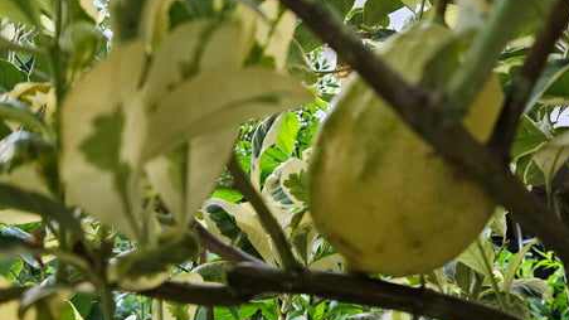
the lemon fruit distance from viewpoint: 381 millimeters
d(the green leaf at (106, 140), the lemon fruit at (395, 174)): 109 millimeters
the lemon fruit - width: 70 millimeters
